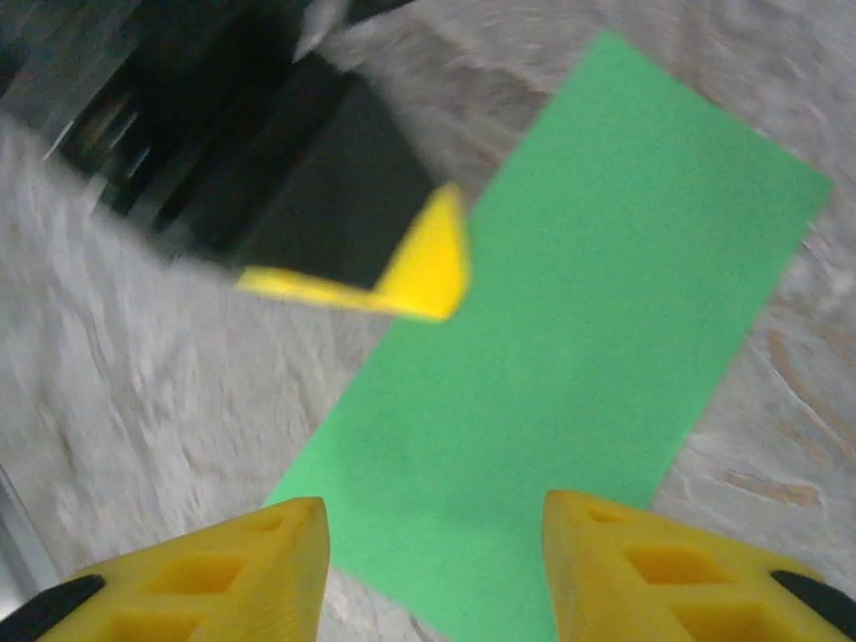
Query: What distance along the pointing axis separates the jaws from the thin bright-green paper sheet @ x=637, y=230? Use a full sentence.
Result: Measured along the approach axis, the fingertips are short of the thin bright-green paper sheet by 0.113m.
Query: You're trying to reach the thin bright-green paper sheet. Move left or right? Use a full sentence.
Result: The side of the gripper that the thin bright-green paper sheet is on is the right.
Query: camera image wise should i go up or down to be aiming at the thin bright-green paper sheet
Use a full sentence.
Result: In the wrist camera image, pointing straight at the thin bright-green paper sheet requires the gripper to move up.
